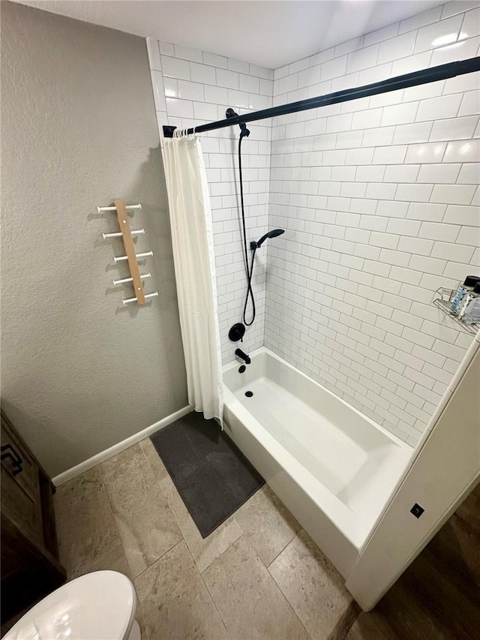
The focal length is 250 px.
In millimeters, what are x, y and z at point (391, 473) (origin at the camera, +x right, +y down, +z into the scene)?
(913, 929, 1520)

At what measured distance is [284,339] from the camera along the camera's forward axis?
2.22 meters

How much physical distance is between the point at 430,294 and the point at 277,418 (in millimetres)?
1404

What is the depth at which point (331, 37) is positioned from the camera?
1.22 m

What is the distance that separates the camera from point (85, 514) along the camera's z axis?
1.51 meters

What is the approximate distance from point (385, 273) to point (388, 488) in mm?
1248

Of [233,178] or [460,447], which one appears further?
[233,178]

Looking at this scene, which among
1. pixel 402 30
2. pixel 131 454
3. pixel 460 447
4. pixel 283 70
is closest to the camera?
pixel 460 447

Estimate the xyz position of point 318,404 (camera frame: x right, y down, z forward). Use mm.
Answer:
(638, 690, 2047)

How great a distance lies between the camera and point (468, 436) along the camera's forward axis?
61cm

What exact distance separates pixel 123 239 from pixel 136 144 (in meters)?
0.47

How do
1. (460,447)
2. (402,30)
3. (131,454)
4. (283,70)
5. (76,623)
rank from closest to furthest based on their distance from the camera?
(460,447) → (76,623) → (402,30) → (283,70) → (131,454)

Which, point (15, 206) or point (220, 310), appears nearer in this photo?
point (15, 206)

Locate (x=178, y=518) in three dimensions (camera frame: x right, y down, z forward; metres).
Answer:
(-0.37, 1.18, 1.50)

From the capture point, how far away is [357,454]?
1769 millimetres

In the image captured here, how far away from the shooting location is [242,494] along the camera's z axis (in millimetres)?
1604

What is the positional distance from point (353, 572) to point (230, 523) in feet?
2.18

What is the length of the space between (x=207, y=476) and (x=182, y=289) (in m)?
1.26

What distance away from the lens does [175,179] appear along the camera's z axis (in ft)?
4.26

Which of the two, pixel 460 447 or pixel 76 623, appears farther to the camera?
pixel 76 623

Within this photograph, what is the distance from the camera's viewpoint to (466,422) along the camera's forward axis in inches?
23.6

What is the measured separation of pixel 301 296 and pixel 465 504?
1.66 meters

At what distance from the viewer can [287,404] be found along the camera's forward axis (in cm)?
219
